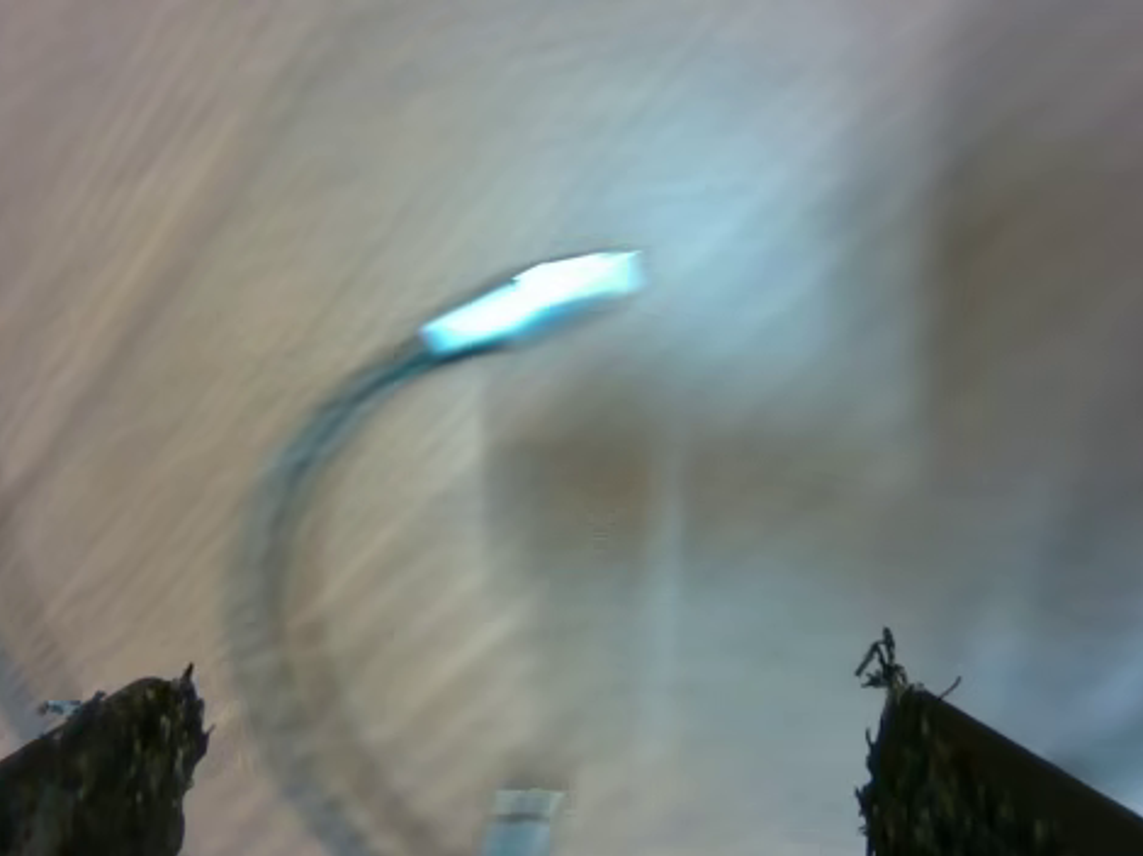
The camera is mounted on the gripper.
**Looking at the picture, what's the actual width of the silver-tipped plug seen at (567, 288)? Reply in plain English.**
The silver-tipped plug seen at (567, 288) has a width of 12 mm.

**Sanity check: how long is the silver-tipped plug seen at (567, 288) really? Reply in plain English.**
The physical length of the silver-tipped plug seen at (567, 288) comes to roughly 47 mm.

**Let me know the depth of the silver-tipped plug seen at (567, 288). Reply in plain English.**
Looking through the camera, the silver-tipped plug seen at (567, 288) is about 148 mm away.

